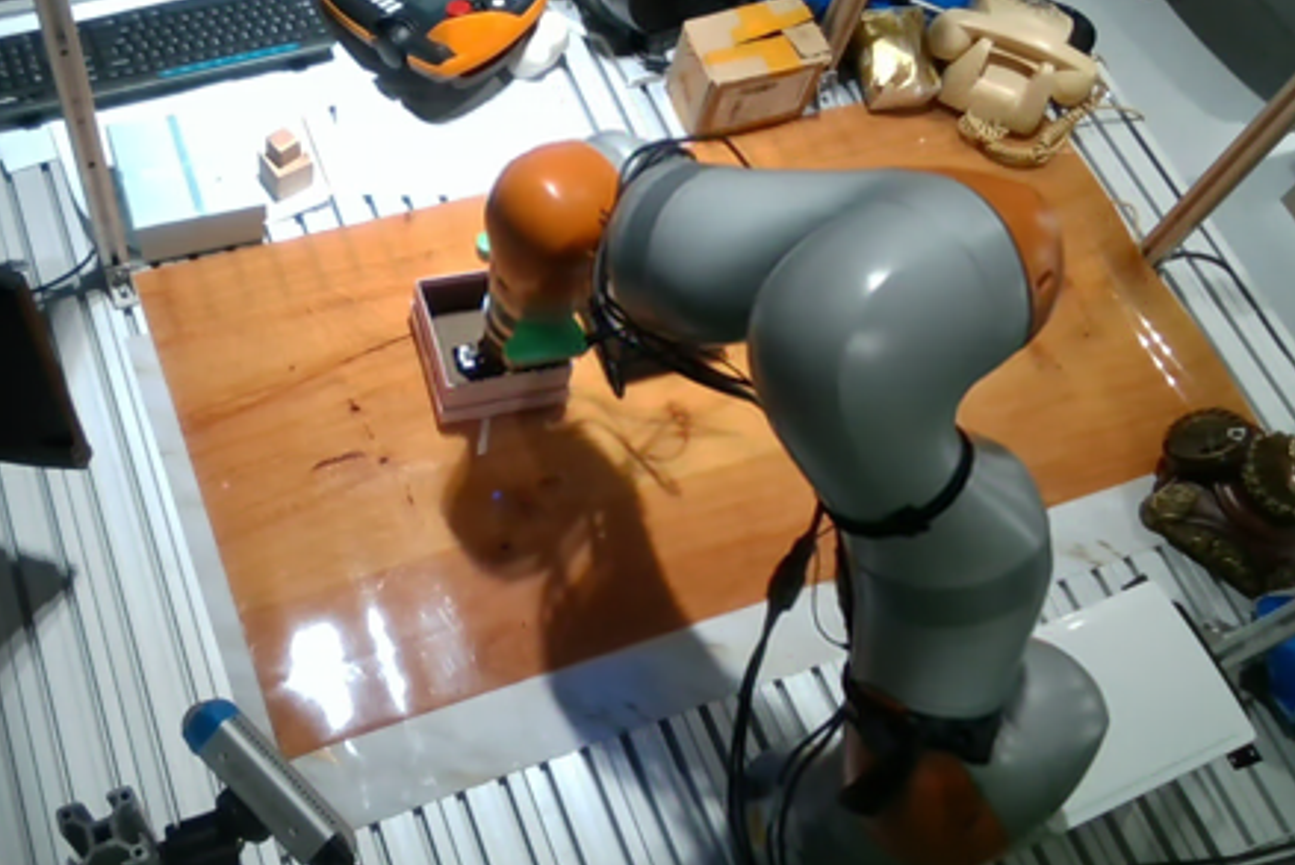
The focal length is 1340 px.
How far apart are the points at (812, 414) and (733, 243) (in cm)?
17.8
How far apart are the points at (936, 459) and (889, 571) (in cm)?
10.5
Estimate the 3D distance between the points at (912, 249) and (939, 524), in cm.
18.0
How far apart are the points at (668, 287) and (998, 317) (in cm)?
24.1
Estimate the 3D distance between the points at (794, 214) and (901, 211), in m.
0.109
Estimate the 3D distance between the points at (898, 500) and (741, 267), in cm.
20.1
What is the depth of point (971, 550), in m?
0.865
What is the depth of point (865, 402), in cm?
79.0
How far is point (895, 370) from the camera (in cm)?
78.3
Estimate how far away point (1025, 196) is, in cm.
82.4
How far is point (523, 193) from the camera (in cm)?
110.0
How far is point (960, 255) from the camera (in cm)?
79.0
